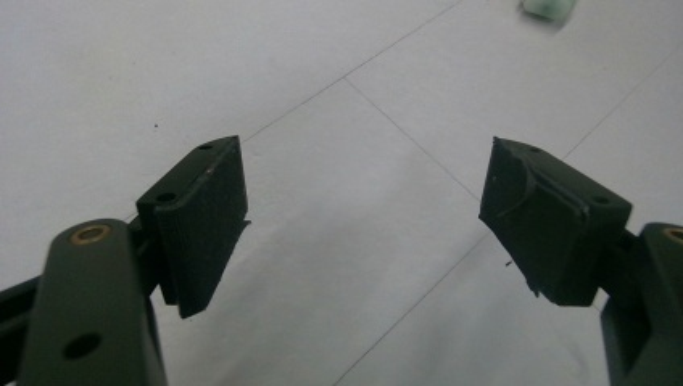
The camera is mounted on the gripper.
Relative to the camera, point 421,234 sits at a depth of 13.0 centimeters.
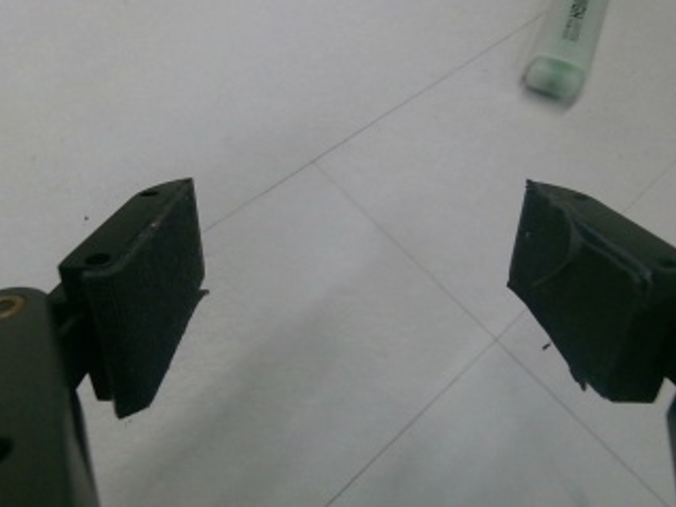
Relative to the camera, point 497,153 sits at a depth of 18.4 centimeters.
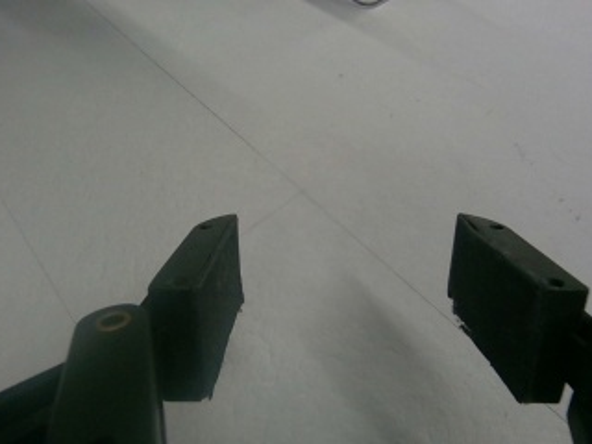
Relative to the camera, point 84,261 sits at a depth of 15.0 centimeters.
